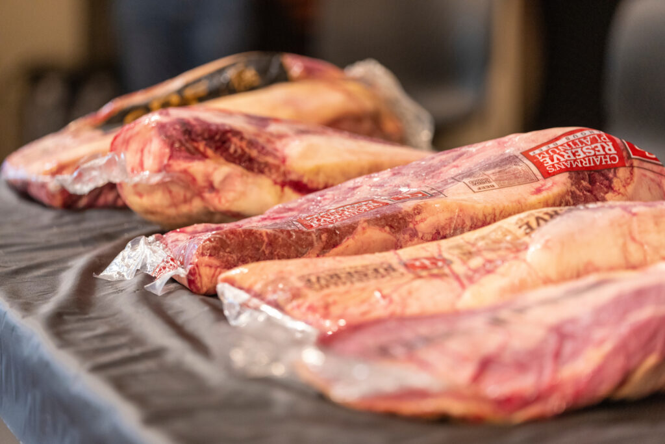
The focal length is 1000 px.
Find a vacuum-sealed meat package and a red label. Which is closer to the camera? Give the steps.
Vacuum-sealed meat package: pixel (236, 163), depth ≈ 110.0 cm
Red label: pixel (577, 153), depth ≈ 93.5 cm
Comparison: 93.5 < 110.0
Closer to the camera: red label
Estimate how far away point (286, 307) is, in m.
0.764
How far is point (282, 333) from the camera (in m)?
0.747
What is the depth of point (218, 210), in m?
1.092
